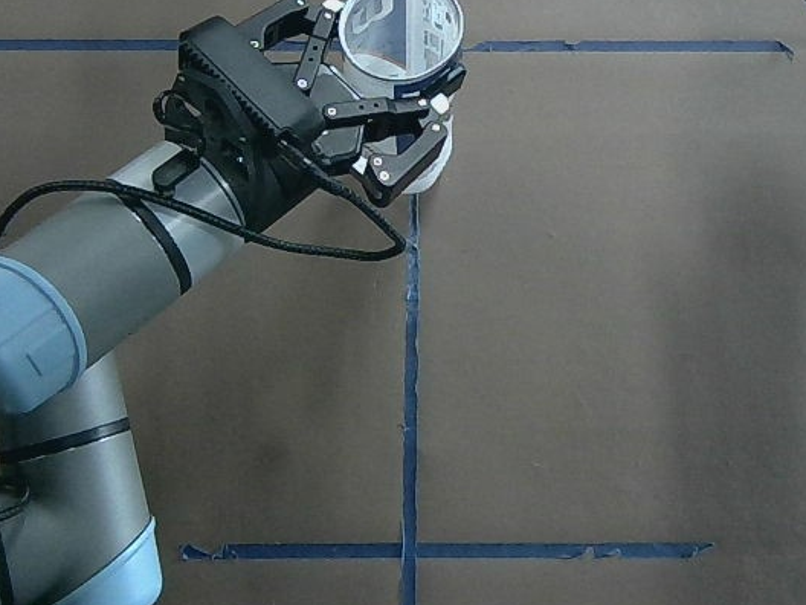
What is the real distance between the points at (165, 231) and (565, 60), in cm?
43.9
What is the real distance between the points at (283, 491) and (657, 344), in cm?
29.8
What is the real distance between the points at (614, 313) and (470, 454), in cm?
15.2
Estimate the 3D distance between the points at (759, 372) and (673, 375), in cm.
6.5
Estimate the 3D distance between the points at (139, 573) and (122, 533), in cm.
2.5
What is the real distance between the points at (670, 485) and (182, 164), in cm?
43.4
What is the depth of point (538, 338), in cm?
81.3
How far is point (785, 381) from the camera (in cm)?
80.0
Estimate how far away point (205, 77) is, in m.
0.536
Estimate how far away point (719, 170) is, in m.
0.861
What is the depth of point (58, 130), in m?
0.865
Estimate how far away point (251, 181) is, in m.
0.562
